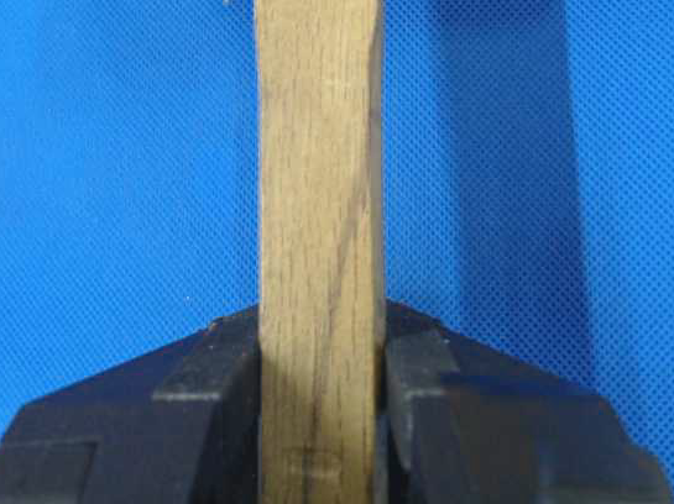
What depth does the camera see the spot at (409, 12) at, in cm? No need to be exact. About 16 centimetres from the camera.
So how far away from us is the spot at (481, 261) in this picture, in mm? I'd say 152 millimetres.
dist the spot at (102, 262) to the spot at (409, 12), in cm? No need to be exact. Roughly 8 centimetres in a straight line.
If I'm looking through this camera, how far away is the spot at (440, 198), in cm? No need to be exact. Somewhere near 16 centimetres.
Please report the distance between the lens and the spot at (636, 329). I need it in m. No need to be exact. I'd estimate 0.14 metres.
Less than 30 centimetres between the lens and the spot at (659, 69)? Yep
